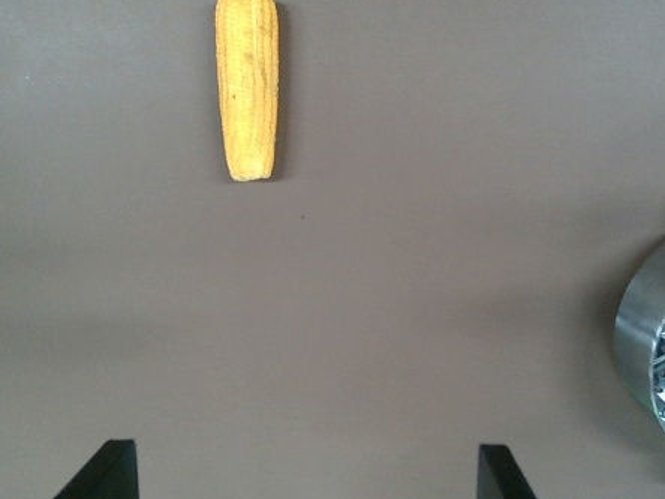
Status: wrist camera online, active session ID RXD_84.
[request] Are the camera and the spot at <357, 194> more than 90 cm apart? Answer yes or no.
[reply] No.
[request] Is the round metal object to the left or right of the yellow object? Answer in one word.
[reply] Right
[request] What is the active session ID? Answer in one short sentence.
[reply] The active session ID is RXD_84.
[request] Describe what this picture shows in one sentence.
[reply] A yellow baby corn lies on a plain grey-brown surface, with part of a round metal object at the right edge and two dark gripper fingers at the bottom.
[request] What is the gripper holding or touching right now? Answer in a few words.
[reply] Nothing, it is empty.
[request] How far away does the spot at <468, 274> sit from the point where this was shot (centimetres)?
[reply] 55.7 cm.
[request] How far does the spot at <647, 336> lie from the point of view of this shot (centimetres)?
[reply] 49.7 cm.
